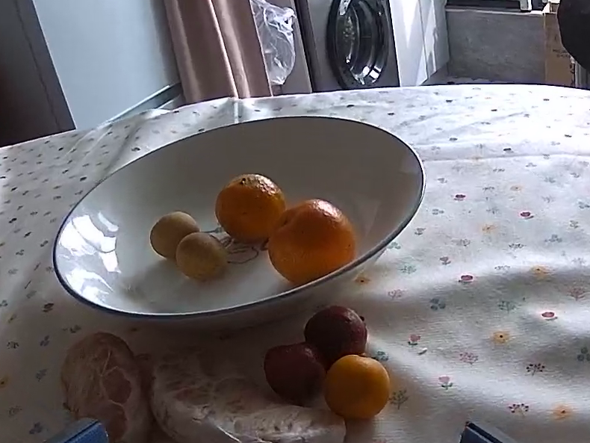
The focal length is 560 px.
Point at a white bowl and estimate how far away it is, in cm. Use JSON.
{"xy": [354, 166], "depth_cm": 33.0}
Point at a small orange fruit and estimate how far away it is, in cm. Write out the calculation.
Position in the image: (250, 203)
Edge pixels: (227, 231), (274, 184)
Apparent span = sqrt((274 - 227)^2 + (231 - 184)^2) = 66 px
Actual span ≈ 3.6 cm
Distance = focal length * actual span / apparent span = 560 * 3.6 / 66 = 30.5 cm
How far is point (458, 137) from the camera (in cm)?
39.2
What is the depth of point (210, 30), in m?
1.189
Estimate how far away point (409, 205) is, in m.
0.260
